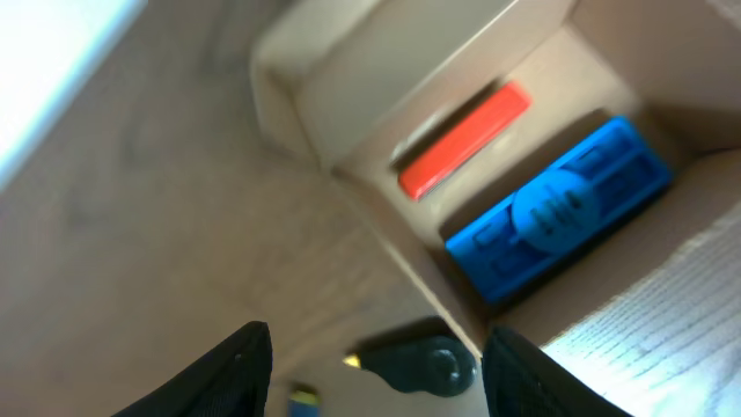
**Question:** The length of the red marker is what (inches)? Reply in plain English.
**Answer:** Estimated 3.9 inches.

